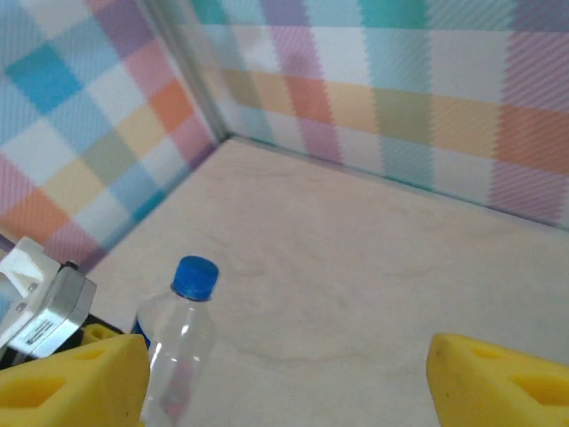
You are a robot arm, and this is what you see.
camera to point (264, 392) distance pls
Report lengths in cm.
Approx. 47.4 cm
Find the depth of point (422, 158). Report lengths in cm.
Approx. 58.8 cm
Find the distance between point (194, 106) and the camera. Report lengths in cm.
Approx. 85.7 cm
